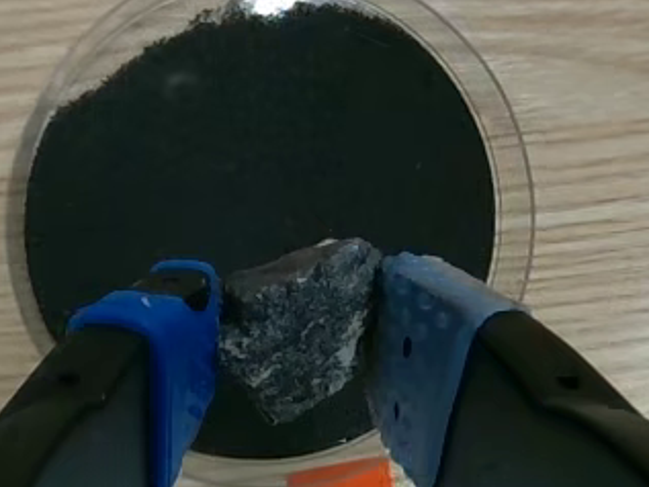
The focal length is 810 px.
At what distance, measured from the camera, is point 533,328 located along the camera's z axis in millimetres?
111

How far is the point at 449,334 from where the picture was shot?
0.116m

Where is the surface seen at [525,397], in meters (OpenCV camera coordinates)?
(0.024, 0.019, 0.098)

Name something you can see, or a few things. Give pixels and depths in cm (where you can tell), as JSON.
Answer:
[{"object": "rough grey-black mineral", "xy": [297, 328], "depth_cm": 13.2}, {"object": "clear round dish", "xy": [492, 125]}]

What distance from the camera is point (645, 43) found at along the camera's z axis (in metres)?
0.163

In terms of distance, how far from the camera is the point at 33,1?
0.135 metres

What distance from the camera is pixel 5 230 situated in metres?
0.136

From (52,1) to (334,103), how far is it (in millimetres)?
52

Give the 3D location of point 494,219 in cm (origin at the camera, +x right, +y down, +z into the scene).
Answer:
(3.1, -0.4, 15.8)

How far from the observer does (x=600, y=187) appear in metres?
0.163

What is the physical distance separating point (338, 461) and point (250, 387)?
0.029 meters

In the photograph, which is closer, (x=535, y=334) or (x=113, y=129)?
(x=535, y=334)

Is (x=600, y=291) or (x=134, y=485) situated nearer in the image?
(x=134, y=485)

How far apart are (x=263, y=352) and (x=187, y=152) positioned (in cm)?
3.8

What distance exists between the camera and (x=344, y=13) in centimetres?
14.7

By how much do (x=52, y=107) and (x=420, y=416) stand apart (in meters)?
0.080

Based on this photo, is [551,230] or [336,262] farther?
[551,230]

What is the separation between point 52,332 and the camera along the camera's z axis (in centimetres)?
13.7
